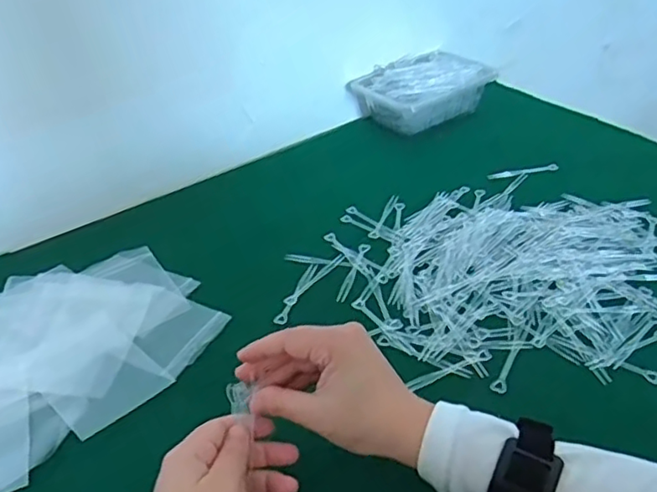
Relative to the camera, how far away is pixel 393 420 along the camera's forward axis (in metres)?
0.377

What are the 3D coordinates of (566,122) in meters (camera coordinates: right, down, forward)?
(0.333, -0.173, 0.824)

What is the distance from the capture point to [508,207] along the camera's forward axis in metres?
0.635

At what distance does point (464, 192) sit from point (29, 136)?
1.707ft

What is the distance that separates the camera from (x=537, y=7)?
1.335 meters

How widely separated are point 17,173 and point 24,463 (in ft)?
1.329

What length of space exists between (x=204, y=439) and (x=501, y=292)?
0.293m

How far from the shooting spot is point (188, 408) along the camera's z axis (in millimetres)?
502

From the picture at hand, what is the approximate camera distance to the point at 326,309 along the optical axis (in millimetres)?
551

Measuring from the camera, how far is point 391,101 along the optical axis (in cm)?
76.9

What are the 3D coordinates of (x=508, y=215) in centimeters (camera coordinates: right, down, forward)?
(18.8, -3.2, 62.1)

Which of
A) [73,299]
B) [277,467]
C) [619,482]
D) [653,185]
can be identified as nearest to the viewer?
[619,482]

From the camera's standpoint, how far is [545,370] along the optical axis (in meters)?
0.479

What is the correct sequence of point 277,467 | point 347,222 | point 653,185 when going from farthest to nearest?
point 653,185 > point 347,222 > point 277,467

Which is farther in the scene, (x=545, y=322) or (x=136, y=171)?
(x=136, y=171)

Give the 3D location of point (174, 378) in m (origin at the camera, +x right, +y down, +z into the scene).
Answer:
(-0.126, 0.110, 0.504)

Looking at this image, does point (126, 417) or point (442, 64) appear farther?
point (442, 64)

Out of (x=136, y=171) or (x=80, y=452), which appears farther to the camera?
(x=136, y=171)

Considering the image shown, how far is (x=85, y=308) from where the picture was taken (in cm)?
56.1

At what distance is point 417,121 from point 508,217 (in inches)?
8.47

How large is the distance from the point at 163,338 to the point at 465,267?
285 mm

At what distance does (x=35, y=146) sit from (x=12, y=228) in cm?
10.3

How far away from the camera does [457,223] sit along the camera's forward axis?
621mm
